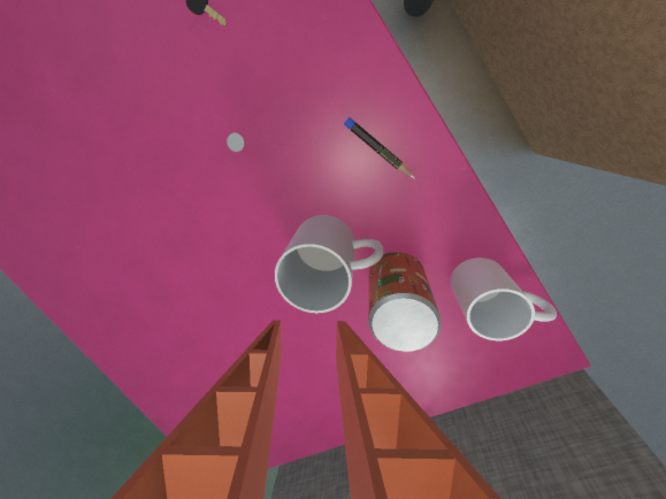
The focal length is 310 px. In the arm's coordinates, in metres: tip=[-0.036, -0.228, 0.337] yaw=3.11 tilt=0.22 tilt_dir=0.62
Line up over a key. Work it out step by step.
Key: at (201, 5)
Going straight down, the gripper lands at: (350, 184)
Gap right in the picture ≈ -0.179 m
Gap up in the picture ≈ 0.199 m
Picture right, in the arm's axes = (cos(yaw), sin(yaw)) = (cos(3.11), sin(3.11)) = (-1.000, 0.032)
Picture up, in the arm's axes = (-sin(yaw), cos(yaw)) = (-0.032, -1.000)
Move = gap right × picture right + gap up × picture up = -0.179 × (-1.000, 0.032) + 0.199 × (-0.032, -1.000) = (0.173, -0.205) m
Target = tip + move = (-0.036, -0.228) + (0.173, -0.205) = (0.137, -0.433) m
Distance to move = √(0.173² + (-0.205)²) = 0.268 m
Lined up already (within 0.02 m)? 0.268 ≥ 0.02, so no
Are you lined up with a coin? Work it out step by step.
Coin: at (235, 141)
Going straight down, the gripper lands at: (350, 184)
Gap right in the picture ≈ -0.151 m
Gap up in the picture ≈ 0.049 m
Picture right, in the arm's axes = (cos(yaw), sin(yaw)) = (cos(3.11), sin(3.11)) = (-1.000, 0.032)
Picture up, in the arm's axes = (-sin(yaw), cos(yaw)) = (-0.032, -1.000)
Move = gap right × picture right + gap up × picture up = -0.151 × (-1.000, 0.032) + 0.049 × (-0.032, -1.000) = (0.149, -0.054) m
Target = tip + move = (-0.036, -0.228) + (0.149, -0.054) = (0.113, -0.282) m
Distance to move = √(0.149² + (-0.054)²) = 0.158 m
Lined up (within 0.02 m)? 0.158 ≥ 0.02, so no
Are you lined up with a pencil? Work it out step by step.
Pencil: at (376, 146)
Going straight down, the gripper lands at: (350, 184)
Gap right in the picture ≈ 0.029 m
Gap up in the picture ≈ 0.048 m
Picture right, in the arm's axes = (cos(yaw), sin(yaw)) = (cos(3.11), sin(3.11)) = (-1.000, 0.032)
Picture up, in the arm's axes = (-sin(yaw), cos(yaw)) = (-0.032, -1.000)
Move = gap right × picture right + gap up × picture up = 0.029 × (-1.000, 0.032) + 0.048 × (-0.032, -1.000) = (-0.031, -0.047) m
Target = tip + move = (-0.036, -0.228) + (-0.031, -0.047) = (-0.067, -0.275) m
Distance to move = √((-0.031)² + (-0.047)²) = 0.056 m
Lined up (within 0.02 m)? 0.056 ≥ 0.02, so no
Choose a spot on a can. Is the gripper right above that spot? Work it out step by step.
Can: at (402, 304)
Going straight down, the gripper lands at: (350, 184)
Gap right in the picture ≈ 0.064 m
Gap up in the picture ≈ -0.097 m
Picture right, in the arm's axes = (cos(yaw), sin(yaw)) = (cos(3.11), sin(3.11)) = (-1.000, 0.032)
Picture up, in the arm's axes = (-sin(yaw), cos(yaw)) = (-0.032, -1.000)
Move = gap right × picture right + gap up × picture up = 0.064 × (-1.000, 0.032) + (-0.097) × (-0.032, -1.000) = (-0.061, 0.099) m
Target = tip + move = (-0.036, -0.228) + (-0.061, 0.099) = (-0.097, -0.129) m
Distance to move = √((-0.061)² + 0.099²) = 0.116 m
Lined up (within 0.02 m)? 0.116 ≥ 0.02, so no
